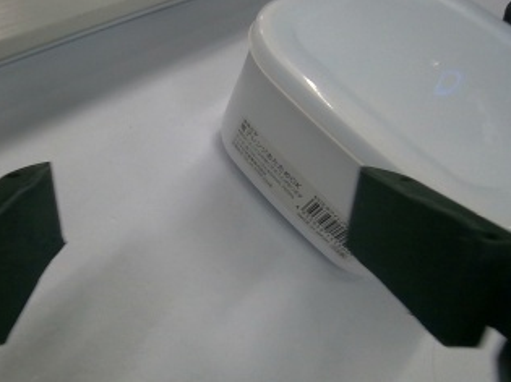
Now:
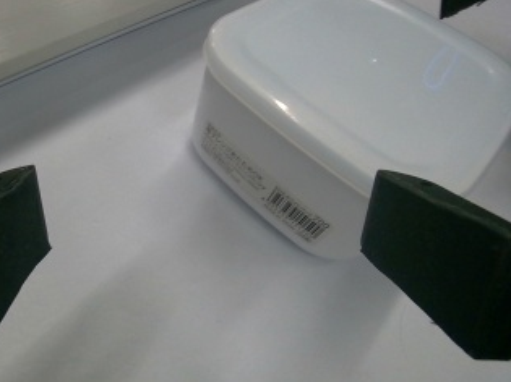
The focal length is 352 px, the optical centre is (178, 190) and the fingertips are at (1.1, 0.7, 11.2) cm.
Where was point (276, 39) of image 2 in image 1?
[327, 30]
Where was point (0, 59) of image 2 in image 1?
[17, 30]
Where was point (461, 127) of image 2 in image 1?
out of view
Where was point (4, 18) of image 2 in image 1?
out of view
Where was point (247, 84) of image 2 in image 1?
[297, 79]
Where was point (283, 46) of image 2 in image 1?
[334, 37]
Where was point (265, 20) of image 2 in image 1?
[317, 8]
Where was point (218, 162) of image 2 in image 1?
[249, 163]
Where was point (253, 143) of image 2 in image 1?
[295, 145]
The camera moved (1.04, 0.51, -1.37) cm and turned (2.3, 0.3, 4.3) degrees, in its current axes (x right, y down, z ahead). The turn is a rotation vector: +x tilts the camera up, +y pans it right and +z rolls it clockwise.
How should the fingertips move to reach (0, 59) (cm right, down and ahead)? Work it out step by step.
Match in image 1: (17, 30)
Lens distortion: small
With the camera's turn undone = (17, 30) rotated by (-2.3, -0.3, -4.3) degrees = (7, 59)
Shift in x = 7 - 0 = 7 px, too small to triangulate
Depth by eye: about 18.2 cm
Right of the camera: about -9.3 cm
Down from the camera: about -6.9 cm
From the fingertips = (right, down, depth) - fingertips = (-9.3, -6.9, 18.2) - (1.1, 0.7, 11.2) = (-10.4, -7.6, 7.0) cm
Between the fingers? no
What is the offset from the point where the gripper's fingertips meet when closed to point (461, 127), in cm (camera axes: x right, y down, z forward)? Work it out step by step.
Match in image 1: out of view, so can't triangulate
Depth by eye: about 13.3 cm
Right of the camera = (x - centre x) * depth / focal length = (461 - 178) * 13.3 / 352 = 10.7 cm
Down from the camera = (y - centre y) * depth / focal length = (127 - 190) * 13.3 / 352 = -2.4 cm
From the fingertips = (right, down, depth) - fingertips = (10.7, -2.4, 13.3) - (1.1, 0.7, 11.2) = (9.6, -3.1, 2.1) cm
Between the fingers? no
